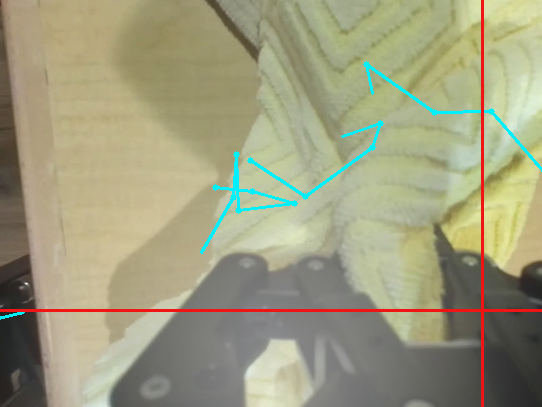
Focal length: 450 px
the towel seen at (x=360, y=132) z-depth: 14.1 cm
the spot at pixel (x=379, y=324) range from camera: 9.0 cm
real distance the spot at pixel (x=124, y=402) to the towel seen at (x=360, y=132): 9.9 cm
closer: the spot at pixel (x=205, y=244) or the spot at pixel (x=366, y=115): The spot at pixel (x=366, y=115)
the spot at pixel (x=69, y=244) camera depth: 25.0 cm
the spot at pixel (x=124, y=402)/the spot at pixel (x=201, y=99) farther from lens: The spot at pixel (x=201, y=99)
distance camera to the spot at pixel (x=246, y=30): 22.7 cm
